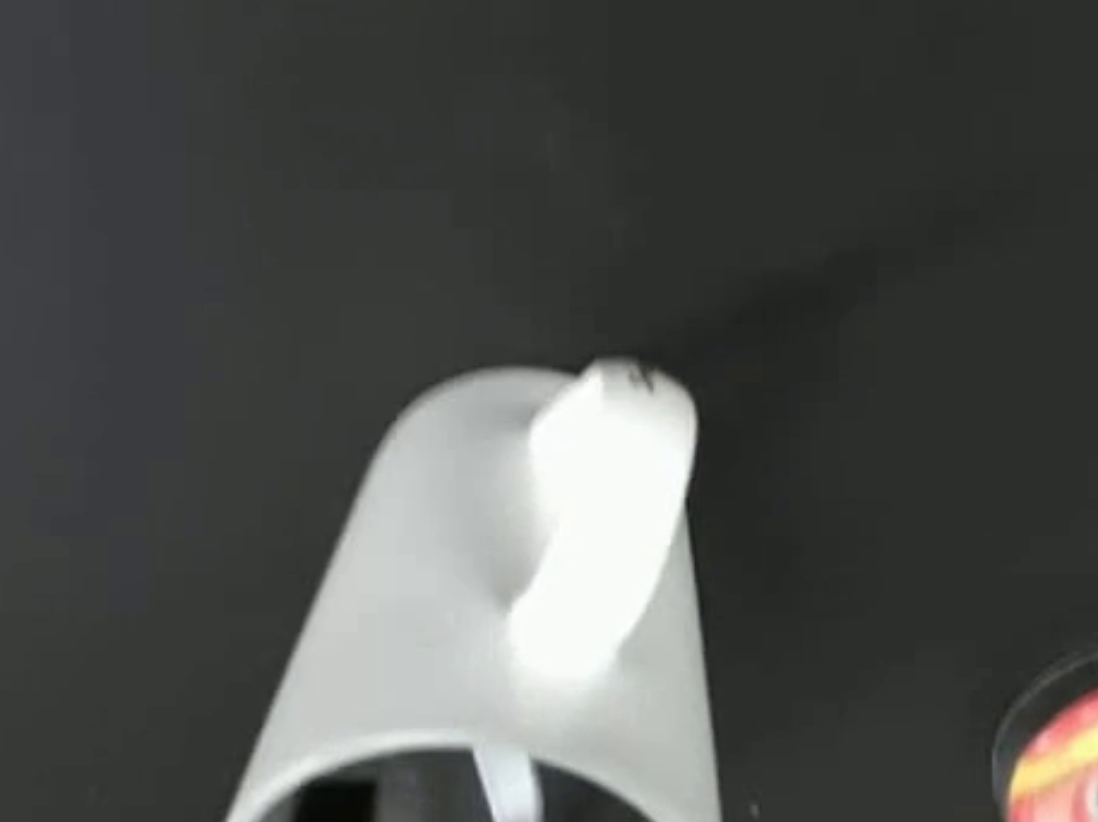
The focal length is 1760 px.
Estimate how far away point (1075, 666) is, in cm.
40.3
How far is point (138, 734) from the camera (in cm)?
44.1
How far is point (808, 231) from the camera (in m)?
0.348
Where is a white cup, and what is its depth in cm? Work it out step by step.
Position in the image: (503, 616)
Edges: (256, 747), (707, 714)
Size in pixels = √((707 - 256)² + (747 - 714)²) = 452 px
Real size ≈ 7.5 cm
Distance = focal length × real size / size in pixels = 1760 × 7.5 / 452 = 29.2 cm
